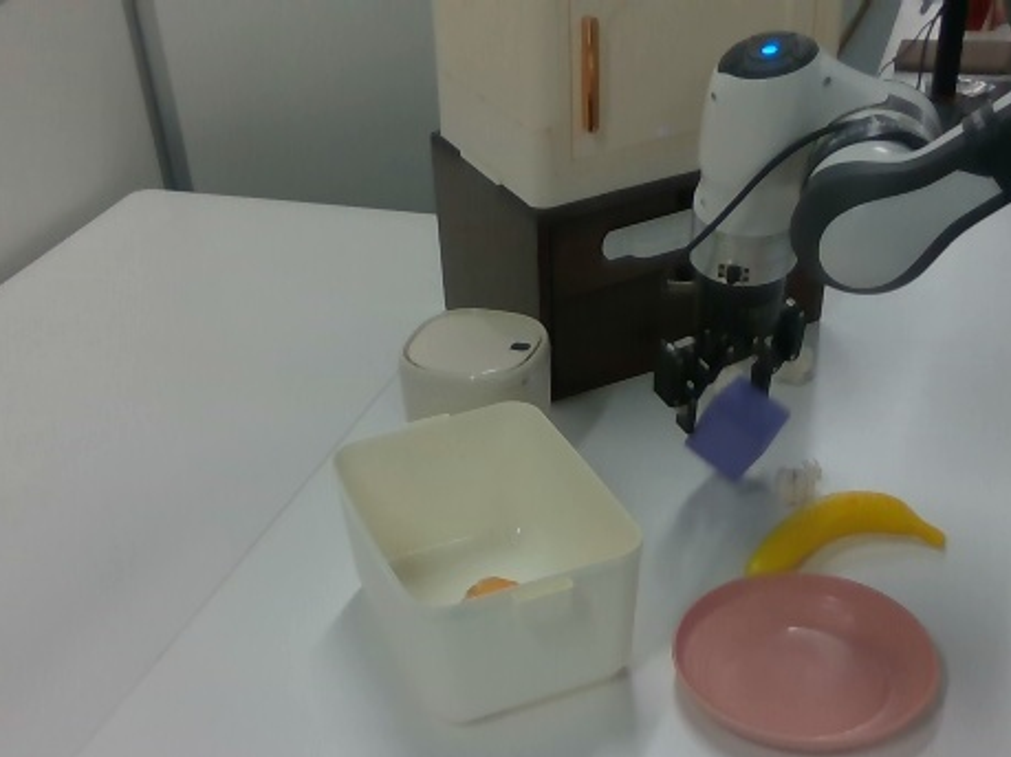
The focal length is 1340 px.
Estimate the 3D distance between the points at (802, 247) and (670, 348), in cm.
19.8
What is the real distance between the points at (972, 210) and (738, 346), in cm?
28.4
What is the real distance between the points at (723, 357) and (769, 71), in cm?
26.0
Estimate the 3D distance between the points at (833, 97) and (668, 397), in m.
0.29
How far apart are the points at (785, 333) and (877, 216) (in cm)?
28.3
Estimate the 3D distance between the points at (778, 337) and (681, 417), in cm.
11.5
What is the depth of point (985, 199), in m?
0.90
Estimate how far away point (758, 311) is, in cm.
110.1
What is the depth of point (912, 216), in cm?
90.6
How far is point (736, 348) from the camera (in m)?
1.15
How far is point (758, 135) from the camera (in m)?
0.98
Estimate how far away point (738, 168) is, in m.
1.00
